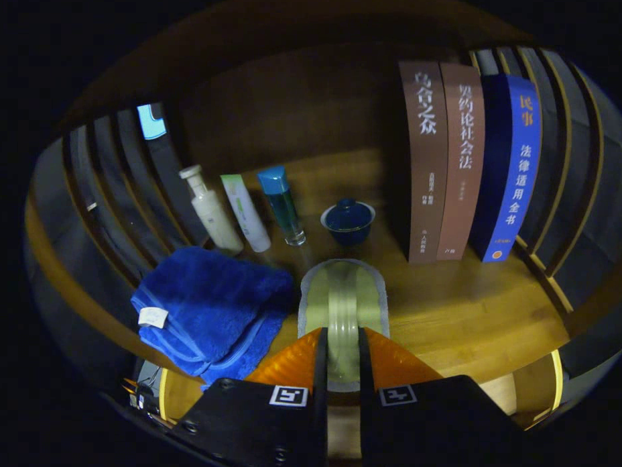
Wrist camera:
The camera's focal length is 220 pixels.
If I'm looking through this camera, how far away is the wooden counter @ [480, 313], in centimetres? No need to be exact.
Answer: 16 cm.
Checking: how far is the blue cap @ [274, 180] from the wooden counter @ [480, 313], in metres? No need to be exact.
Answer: 0.30 m.
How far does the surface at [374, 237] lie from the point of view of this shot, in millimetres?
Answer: 319 mm.
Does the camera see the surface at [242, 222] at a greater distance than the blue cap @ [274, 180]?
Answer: Yes.
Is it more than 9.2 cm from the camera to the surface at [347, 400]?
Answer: Yes.
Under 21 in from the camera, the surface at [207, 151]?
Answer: Yes.
